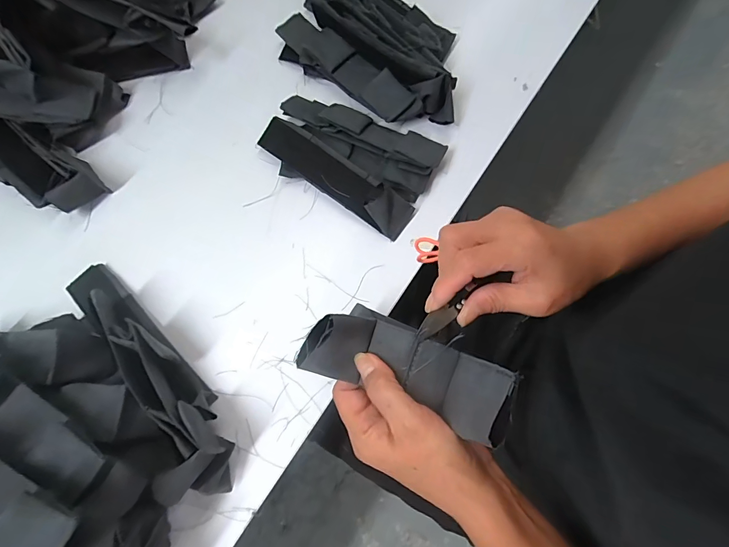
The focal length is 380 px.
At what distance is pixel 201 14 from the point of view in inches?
20.16

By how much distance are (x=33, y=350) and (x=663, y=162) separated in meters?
1.724

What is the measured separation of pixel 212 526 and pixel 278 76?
20.30 inches

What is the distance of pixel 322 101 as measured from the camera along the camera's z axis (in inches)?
19.00

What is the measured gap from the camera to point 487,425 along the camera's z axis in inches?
7.70

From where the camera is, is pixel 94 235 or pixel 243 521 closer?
pixel 243 521

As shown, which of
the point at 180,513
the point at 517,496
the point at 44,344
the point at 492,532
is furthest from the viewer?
the point at 180,513

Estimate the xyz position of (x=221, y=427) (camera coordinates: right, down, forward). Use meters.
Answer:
(-0.144, 0.154, 0.382)

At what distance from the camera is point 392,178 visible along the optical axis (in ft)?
1.427

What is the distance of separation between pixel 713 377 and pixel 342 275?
1.055ft

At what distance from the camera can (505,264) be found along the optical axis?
22.6cm

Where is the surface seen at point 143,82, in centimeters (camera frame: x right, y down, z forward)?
(-28.4, -24.5, 48.9)

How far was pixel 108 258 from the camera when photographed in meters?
0.428

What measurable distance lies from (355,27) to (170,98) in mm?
249

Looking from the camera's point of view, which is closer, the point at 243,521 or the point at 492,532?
the point at 492,532

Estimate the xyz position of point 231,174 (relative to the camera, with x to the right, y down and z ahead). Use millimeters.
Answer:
(-160, -118, 456)

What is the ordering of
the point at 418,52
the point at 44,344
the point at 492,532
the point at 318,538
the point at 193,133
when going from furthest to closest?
the point at 318,538 → the point at 193,133 → the point at 418,52 → the point at 44,344 → the point at 492,532

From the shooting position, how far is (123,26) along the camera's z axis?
432mm

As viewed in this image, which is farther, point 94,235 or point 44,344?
point 94,235

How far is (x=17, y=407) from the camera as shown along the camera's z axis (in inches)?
11.66

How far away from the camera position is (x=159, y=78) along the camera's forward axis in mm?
490

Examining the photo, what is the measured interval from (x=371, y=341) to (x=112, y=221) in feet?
1.203

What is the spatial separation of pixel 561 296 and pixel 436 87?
0.293 m
